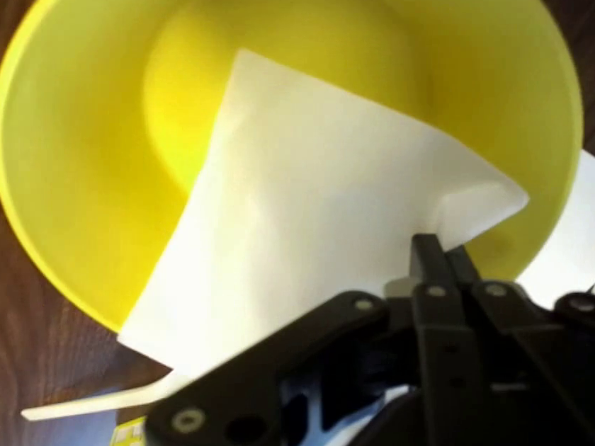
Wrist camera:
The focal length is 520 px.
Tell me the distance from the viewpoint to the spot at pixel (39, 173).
About 16.1 cm from the camera.
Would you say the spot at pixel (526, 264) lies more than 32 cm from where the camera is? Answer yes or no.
no
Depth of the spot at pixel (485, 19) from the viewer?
The depth is 14.4 cm.
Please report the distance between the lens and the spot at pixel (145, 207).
21.2 cm or so.
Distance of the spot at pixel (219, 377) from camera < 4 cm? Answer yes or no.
no
